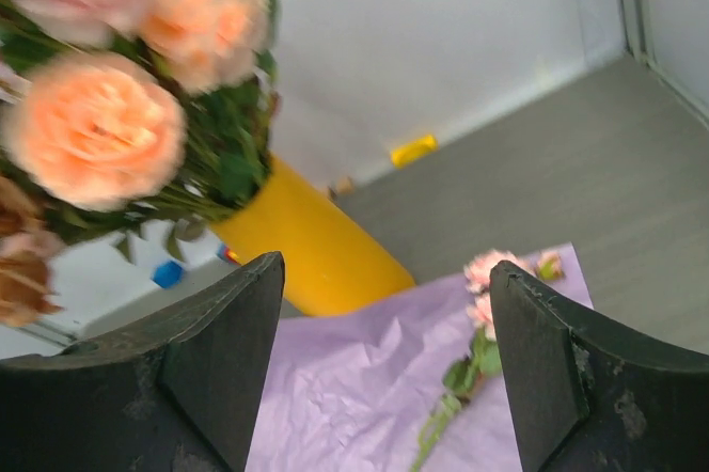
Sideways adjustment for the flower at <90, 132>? left 142 mm
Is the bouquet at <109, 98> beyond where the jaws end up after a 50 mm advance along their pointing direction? yep
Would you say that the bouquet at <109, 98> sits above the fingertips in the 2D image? yep
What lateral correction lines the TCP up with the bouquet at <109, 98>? left 135 mm
